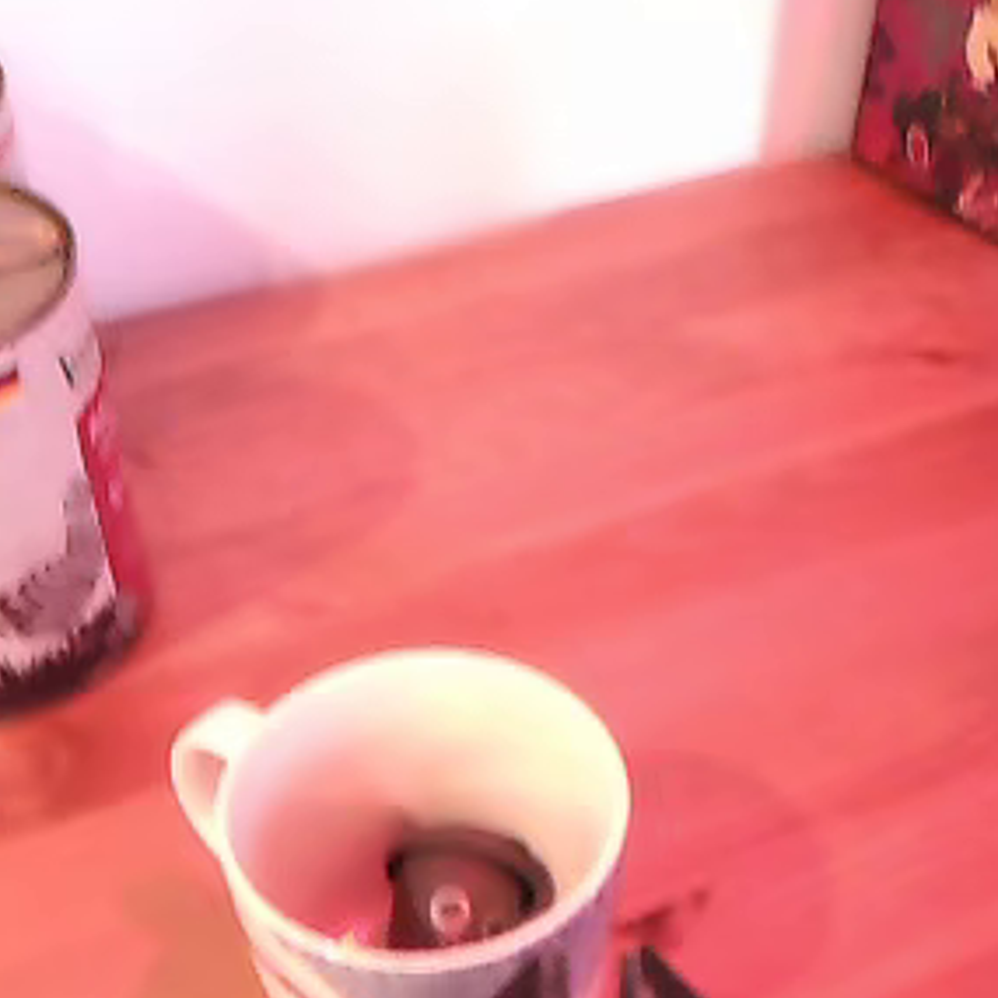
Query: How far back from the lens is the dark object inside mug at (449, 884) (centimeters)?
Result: 35.1 centimetres.
